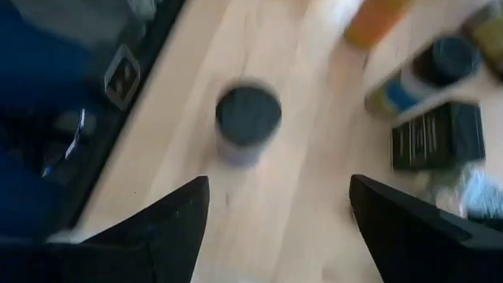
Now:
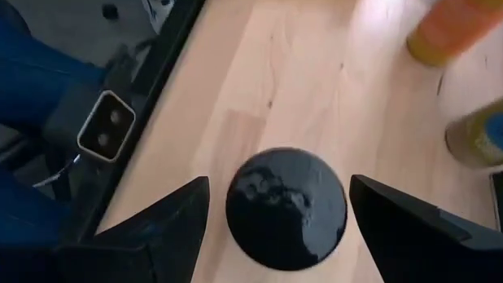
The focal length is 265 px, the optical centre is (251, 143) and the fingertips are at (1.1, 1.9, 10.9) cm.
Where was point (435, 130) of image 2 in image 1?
[358, 95]
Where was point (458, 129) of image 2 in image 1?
[373, 93]
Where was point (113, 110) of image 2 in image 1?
[126, 65]
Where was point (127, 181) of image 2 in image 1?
[127, 132]
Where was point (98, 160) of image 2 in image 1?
[113, 104]
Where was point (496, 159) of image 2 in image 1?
[392, 113]
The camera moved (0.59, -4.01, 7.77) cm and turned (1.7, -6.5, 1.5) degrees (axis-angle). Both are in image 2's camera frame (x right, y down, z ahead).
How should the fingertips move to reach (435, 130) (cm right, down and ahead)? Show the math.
Match in image 1: (358, 95)
Lens distortion: small
Without the rotation = (358, 95) rotated by (-1.7, 6.5, -1.5) degrees = (393, 97)
Shift in x = 393 − 435 = -42 px
Pixels from centre = 393 − 251 = 142 px
Depth = (focal length × move right − pixels from centre × move ahead) / shift = (265 × 0.59 − 142 × 7.77) / (-42) = (156.35 − 1103.34) / (-42) = -946.99 / (-42) = 22.5 cm
Right of the camera ≈ 15.8 cm
Down from the camera ≈ -1.1 cm
From the fingertips = (right, down, depth) − fingertips = (15.8, -1.1, 22.5) − (1.1, 1.9, 10.9) = (14.7, -3.0, 11.6) cm
Between the fingers? no
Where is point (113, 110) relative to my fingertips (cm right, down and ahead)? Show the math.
Match in image 1: (126, 65)
Lens distortion: small
Without the rotation = (126, 65) rotated by (-1.7, 6.5, -1.5) degrees = (160, 80)
Shift in x = 160 − 113 = 47 px
Pixels from centre = 160 − 251 = -91 px
Depth = (focal length × move right − pixels from centre × move ahead) / shift = (265 × 0.59 − (-91) × 7.77) / 47 = (156.35 − (-707.07)) / 47 = 863.42 / 47 = 18.4 cm
Right of the camera = (x − centre x) × depth / focal length = (113 − 251) × 18.4 / 265 = -9.6 cm
Down from the camera = (y − centre y) × depth / focal length = (110 − 143) × 18.4 / 265 = -2.3 cm
From the fingertips = (right, down, depth) − fingertips = (-9.6, -2.3, 18.4) − (1.1, 1.9, 10.9) = (-10.7, -4.2, 7.5) cm
Between the fingers? no
